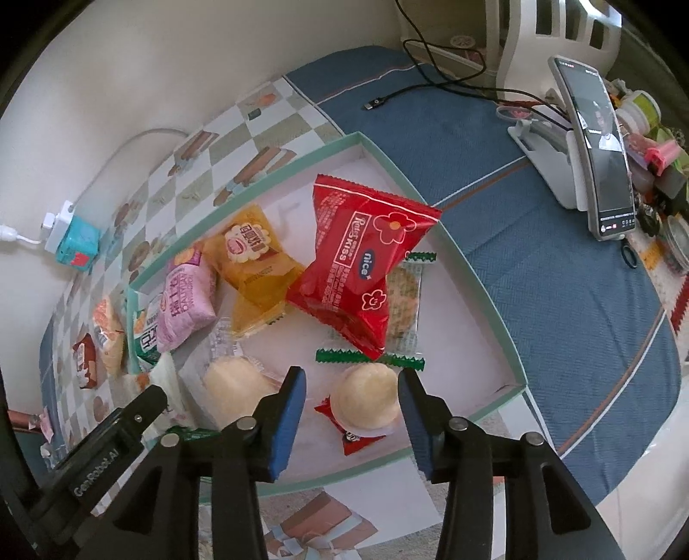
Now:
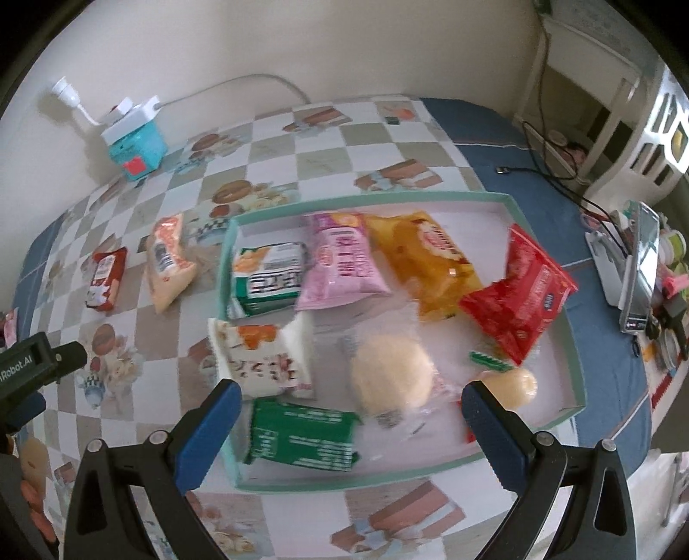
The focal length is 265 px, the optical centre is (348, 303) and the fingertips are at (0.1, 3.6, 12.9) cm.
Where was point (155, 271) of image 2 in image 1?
[99, 349]
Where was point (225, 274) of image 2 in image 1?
[131, 338]
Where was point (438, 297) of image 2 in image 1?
[254, 304]
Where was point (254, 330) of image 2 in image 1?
[142, 378]
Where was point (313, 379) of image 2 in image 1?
[191, 406]
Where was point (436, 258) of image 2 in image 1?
[235, 265]
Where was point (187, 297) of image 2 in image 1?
[127, 360]
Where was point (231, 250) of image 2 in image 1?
[133, 315]
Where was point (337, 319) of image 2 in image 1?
[195, 351]
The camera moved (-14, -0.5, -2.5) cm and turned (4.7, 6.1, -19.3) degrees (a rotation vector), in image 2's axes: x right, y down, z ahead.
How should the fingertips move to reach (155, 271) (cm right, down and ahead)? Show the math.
In image 1: (99, 349)
Lens distortion: too large to triangulate
Depth by eye ≈ 19.6 cm
Right of the camera ≈ -17.8 cm
Down from the camera ≈ -3.0 cm
From the fingertips = (right, down, depth) - fingertips = (-17.8, -3.0, 19.6) - (0.1, 3.6, 12.9) = (-17.9, -6.6, 6.7) cm
Is that point where the fingertips would close? no
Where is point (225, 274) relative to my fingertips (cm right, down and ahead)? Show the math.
In image 1: (131, 338)
Lens distortion: too large to triangulate
Depth by eye ≈ 20.2 cm
Right of the camera ≈ -10.3 cm
Down from the camera ≈ -2.5 cm
From the fingertips = (right, down, depth) - fingertips = (-10.3, -2.5, 20.2) - (0.1, 3.6, 12.9) = (-10.4, -6.1, 7.3) cm
Is that point where the fingertips would close? no
